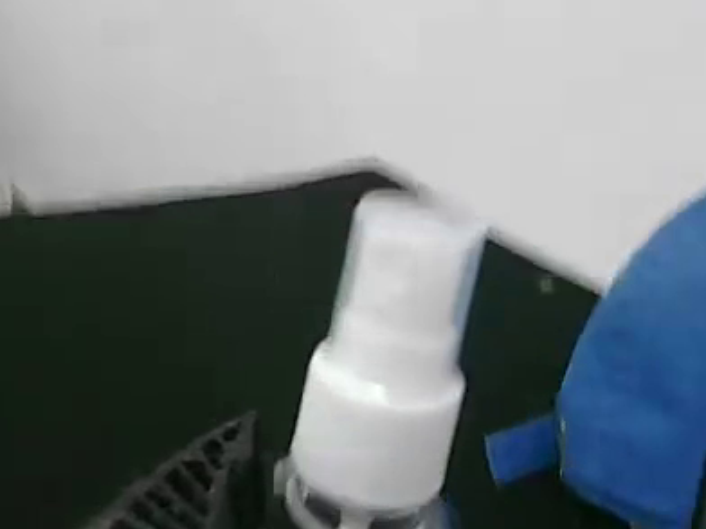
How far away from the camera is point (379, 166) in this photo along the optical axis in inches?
25.78

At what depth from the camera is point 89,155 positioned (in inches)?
40.51

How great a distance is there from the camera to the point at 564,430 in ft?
0.986

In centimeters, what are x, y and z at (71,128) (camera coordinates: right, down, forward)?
(-35.6, -17.1, 104.0)

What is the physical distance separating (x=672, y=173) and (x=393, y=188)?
199 mm

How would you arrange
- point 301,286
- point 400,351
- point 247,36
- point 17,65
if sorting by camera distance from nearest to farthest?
point 400,351 → point 301,286 → point 247,36 → point 17,65

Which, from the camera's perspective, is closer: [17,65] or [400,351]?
[400,351]

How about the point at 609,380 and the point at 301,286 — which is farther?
the point at 301,286

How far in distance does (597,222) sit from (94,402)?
342mm

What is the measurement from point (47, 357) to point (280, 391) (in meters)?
0.094

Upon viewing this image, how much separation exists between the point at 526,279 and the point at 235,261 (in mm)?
174

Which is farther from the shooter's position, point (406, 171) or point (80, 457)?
point (406, 171)

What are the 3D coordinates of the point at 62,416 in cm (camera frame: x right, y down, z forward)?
(-10.5, 5.5, 29.4)

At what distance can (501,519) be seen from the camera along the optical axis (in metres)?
0.284

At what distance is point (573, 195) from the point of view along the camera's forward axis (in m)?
0.529

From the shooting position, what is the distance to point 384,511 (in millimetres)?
121

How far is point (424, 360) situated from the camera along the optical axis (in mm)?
117

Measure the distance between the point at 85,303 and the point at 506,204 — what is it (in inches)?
12.21

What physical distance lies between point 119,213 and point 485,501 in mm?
276

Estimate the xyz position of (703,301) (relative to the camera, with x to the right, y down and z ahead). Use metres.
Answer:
(0.114, 0.012, 0.267)

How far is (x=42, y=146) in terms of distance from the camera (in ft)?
3.675

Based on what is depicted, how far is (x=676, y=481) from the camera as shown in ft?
0.849

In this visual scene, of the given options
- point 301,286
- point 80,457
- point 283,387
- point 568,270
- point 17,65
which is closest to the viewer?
point 80,457
